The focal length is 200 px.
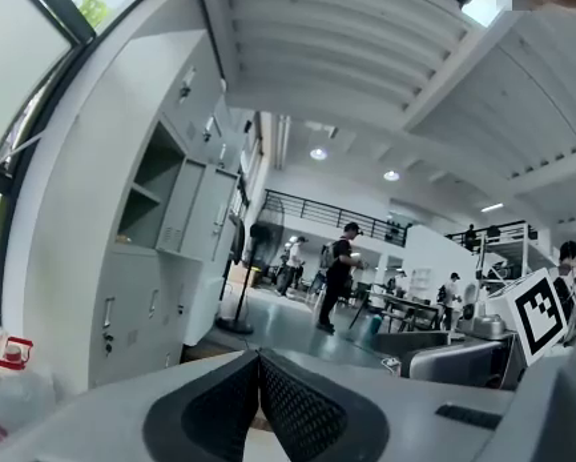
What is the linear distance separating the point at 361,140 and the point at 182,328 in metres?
5.013

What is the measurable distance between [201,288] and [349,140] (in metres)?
4.629

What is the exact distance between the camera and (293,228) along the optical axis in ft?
14.648

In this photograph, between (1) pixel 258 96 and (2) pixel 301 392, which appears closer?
(2) pixel 301 392

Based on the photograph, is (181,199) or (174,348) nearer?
(181,199)

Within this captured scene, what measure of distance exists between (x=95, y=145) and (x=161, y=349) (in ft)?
3.345

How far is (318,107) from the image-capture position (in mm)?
1998

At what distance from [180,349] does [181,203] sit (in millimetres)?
1041

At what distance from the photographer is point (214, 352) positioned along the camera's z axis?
1340mm

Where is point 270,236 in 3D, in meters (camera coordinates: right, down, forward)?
(-0.173, 0.053, 2.043)

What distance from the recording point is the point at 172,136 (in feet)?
2.076

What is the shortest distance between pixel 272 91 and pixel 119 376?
2.654m

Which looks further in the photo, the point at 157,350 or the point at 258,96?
the point at 258,96

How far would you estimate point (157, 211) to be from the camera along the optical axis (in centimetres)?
73.6

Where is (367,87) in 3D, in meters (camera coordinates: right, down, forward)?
(0.858, -1.472, 1.847)

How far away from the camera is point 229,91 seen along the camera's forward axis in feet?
6.473

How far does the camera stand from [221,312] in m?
2.143

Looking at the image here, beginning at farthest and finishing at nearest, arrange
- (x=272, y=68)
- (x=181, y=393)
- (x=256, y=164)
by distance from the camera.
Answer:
(x=256, y=164)
(x=272, y=68)
(x=181, y=393)

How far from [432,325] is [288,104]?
340.9cm

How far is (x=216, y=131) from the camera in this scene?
1.008 m

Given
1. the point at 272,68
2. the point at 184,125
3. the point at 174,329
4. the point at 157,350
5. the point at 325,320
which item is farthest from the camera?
the point at 325,320

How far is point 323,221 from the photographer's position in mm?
4540

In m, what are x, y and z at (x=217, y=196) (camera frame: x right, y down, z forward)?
(-0.303, -0.156, 0.836)
